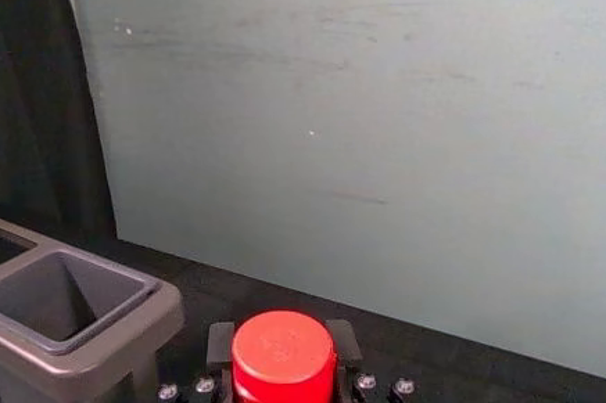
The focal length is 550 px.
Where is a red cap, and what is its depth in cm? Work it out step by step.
Location: (282, 348)
Opposite edges: (233, 376), (333, 376)
Size in the image = 333 - 233 = 100 px
Physical size ≈ 2.5 cm
Depth = focal length * physical size / size in the image = 550 * 2.5 / 100 = 13.8 cm
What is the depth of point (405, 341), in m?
0.412
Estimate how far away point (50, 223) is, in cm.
67.5
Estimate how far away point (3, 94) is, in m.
0.912
